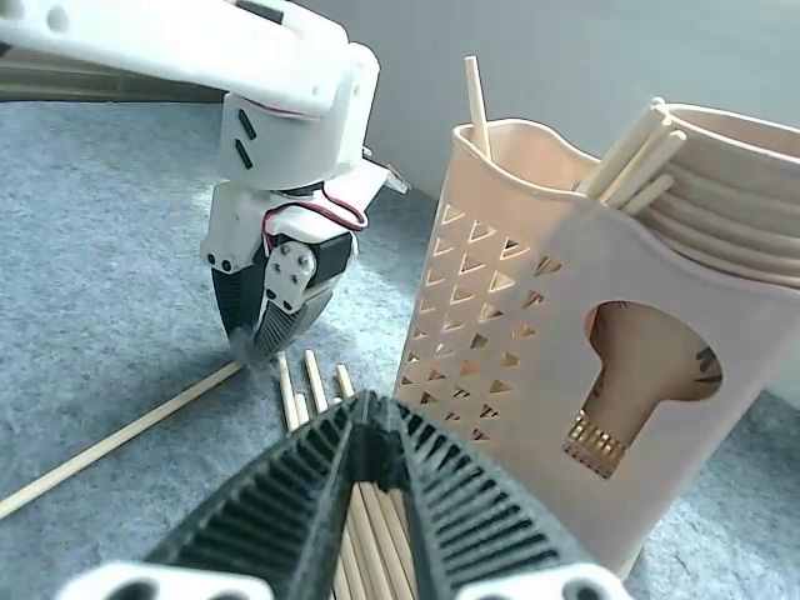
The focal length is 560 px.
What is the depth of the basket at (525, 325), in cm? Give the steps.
Physical size ≈ 13.4 cm
Edge pixels: (429, 249), (720, 442)
Apparent size = sqrt((720 - 429)^2 + (442 - 249)^2) = 349 px
Depth = focal length * physical size / apparent size = 560 * 13.4 / 349 = 21.5 cm
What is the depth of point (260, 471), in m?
0.095
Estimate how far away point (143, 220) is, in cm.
42.2
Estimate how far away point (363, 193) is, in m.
0.285
